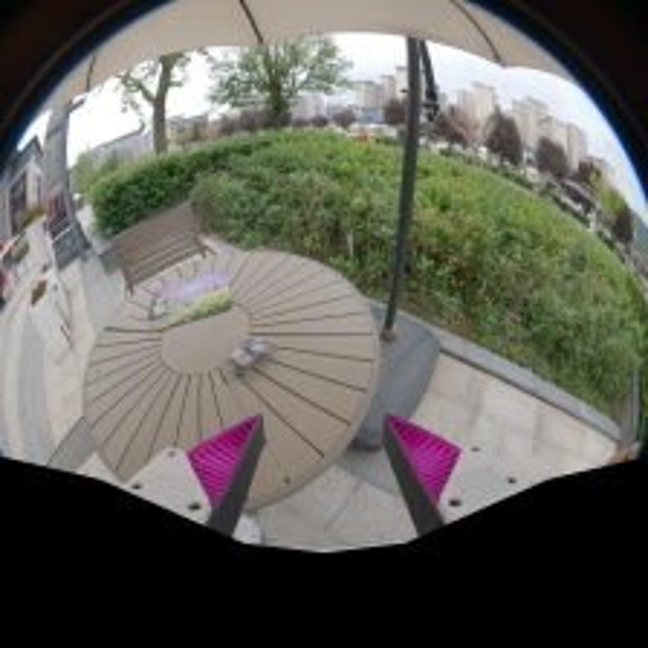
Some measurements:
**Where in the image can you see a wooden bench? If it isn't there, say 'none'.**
(160, 241)

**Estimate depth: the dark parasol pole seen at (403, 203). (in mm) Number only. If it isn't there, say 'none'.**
868

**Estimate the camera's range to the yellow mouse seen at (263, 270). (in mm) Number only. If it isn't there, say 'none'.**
none

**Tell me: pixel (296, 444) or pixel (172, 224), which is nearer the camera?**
pixel (296, 444)

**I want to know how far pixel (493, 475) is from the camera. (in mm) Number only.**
70

